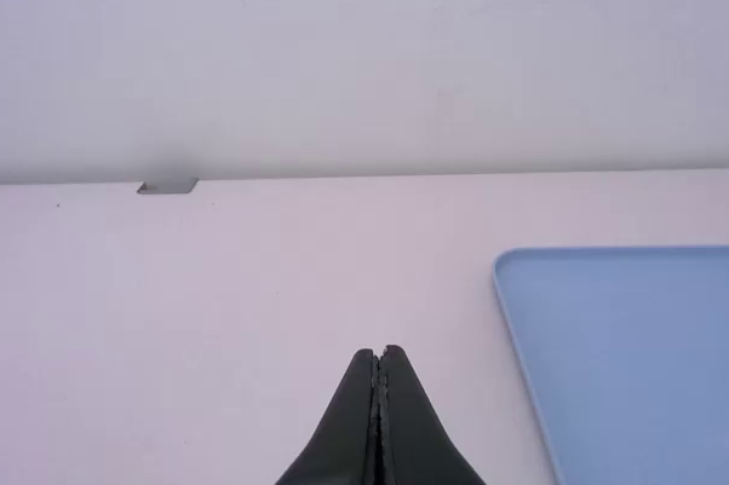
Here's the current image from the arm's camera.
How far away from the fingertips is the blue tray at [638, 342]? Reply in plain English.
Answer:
The distance separating the blue tray from the fingertips is 321 mm.
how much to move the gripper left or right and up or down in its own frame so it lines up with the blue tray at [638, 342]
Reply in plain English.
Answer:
To center the blue tray at [638, 342] on the tool axis, the gripper moves 189 mm right and 171 mm down.
